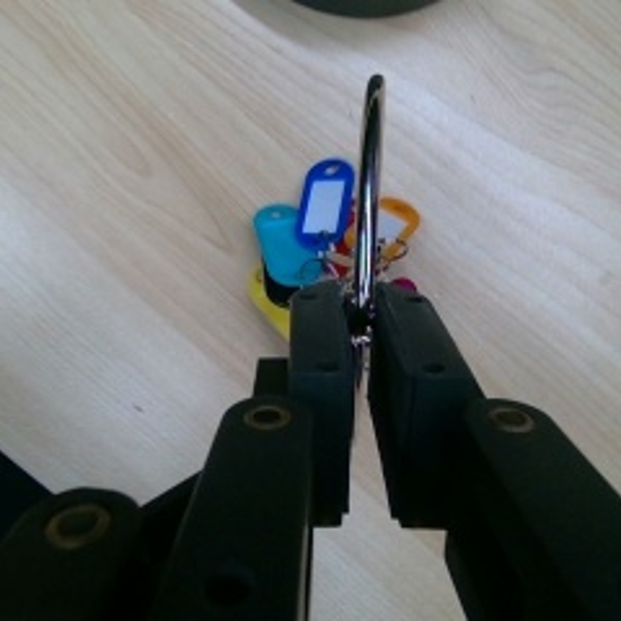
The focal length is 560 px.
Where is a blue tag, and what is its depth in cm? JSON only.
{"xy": [332, 174], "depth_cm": 24.1}
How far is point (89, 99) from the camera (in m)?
0.241
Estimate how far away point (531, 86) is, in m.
0.255
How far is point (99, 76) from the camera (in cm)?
24.1
